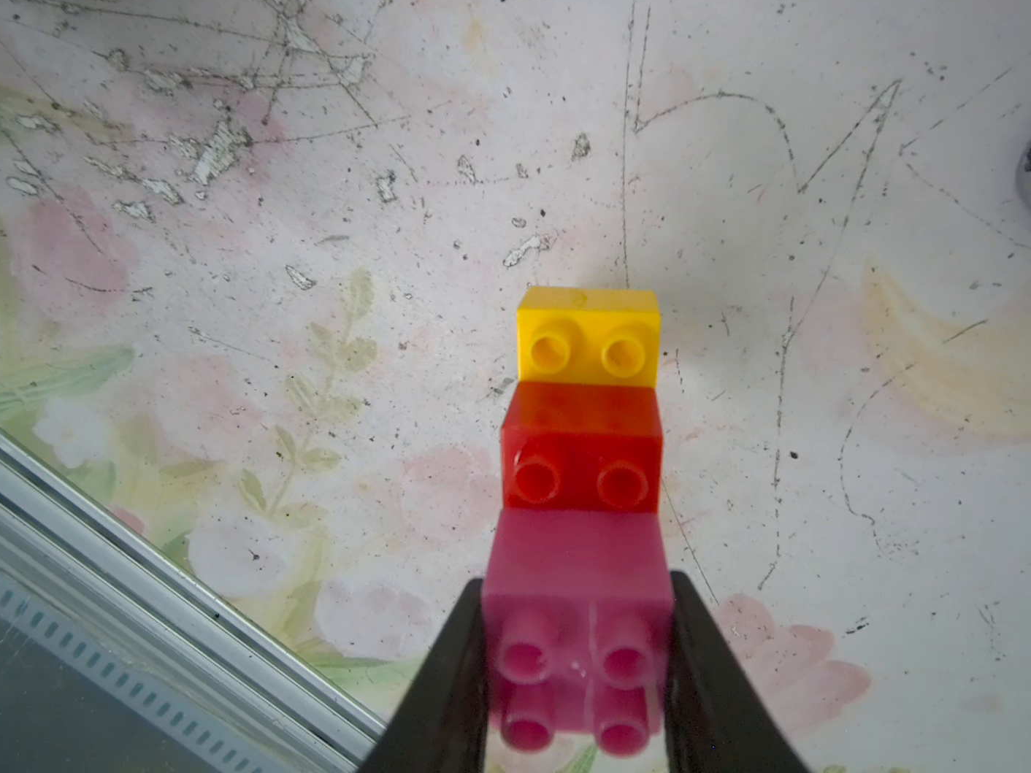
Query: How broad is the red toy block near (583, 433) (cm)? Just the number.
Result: 3.1
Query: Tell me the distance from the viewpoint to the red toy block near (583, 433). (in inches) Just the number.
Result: 3.7
